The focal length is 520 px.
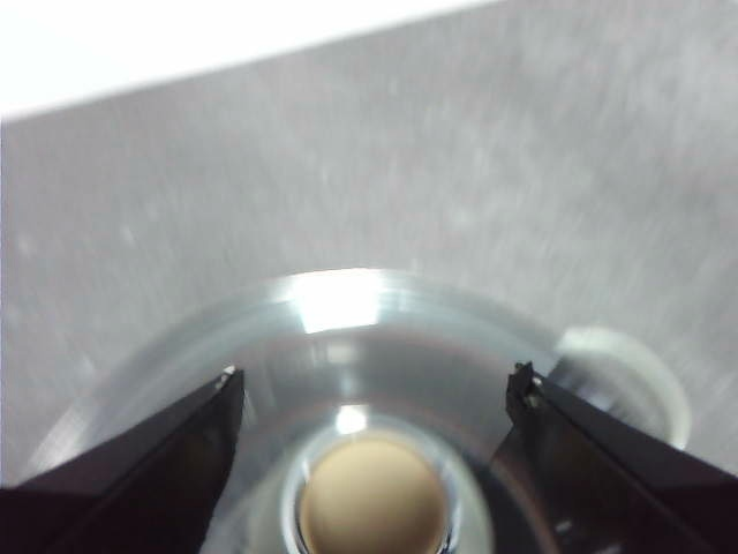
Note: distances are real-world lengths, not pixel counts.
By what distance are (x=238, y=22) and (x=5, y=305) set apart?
0.376 metres

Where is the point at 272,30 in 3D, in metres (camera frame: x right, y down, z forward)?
(-0.121, -0.286, 0.608)

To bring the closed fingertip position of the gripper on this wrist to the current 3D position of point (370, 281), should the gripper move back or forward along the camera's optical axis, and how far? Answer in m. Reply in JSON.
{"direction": "forward", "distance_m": 0.131}

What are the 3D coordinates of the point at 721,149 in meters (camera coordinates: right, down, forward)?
(0.337, -0.126, 0.516)

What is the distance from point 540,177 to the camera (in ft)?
1.600

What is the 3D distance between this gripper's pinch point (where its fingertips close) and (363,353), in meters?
0.135

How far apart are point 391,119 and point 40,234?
0.341 meters

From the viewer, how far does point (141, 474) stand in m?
0.084

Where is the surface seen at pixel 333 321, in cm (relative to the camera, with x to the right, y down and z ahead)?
(-2.2, 2.2, 25.9)

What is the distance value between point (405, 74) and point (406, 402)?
431 mm

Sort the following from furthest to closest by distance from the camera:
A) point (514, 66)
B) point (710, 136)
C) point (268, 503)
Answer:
1. point (514, 66)
2. point (710, 136)
3. point (268, 503)

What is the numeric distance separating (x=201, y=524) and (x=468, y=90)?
54.9cm

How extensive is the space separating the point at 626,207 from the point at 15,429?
50.2cm

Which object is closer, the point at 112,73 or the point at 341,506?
the point at 341,506

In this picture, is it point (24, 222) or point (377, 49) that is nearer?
point (24, 222)

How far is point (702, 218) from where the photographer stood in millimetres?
457

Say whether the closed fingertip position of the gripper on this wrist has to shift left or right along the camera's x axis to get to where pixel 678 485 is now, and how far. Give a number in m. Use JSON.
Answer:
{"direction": "right", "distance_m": 0.043}

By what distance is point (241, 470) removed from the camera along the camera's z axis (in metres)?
0.252

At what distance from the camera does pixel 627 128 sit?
1.753 feet

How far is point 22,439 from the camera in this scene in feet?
1.128

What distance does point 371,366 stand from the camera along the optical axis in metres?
0.270

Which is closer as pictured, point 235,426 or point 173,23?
point 235,426

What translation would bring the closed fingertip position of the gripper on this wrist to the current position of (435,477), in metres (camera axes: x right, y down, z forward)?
(0.015, 0.026, 0.006)

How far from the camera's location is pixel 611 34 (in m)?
0.649

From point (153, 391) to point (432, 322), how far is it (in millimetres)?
134

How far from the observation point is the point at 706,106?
22.04 inches

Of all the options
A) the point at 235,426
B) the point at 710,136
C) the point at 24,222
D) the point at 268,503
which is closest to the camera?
the point at 235,426
